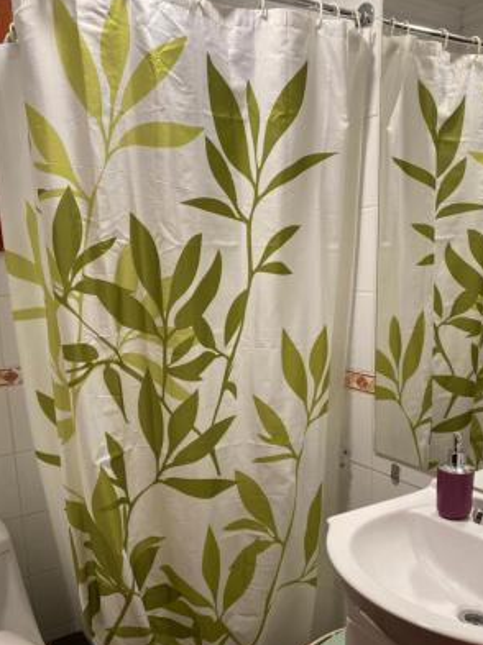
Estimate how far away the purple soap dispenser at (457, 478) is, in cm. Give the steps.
Endpoints: (455, 434), (455, 521)
Actual size ≈ 19.3 cm
Size in the image = 521 − 434 = 87 px
Focal length ≈ 590 px
Depth = focal length × actual size ÷ size in the image = 590 × 19.3 ÷ 87 = 130.9 cm
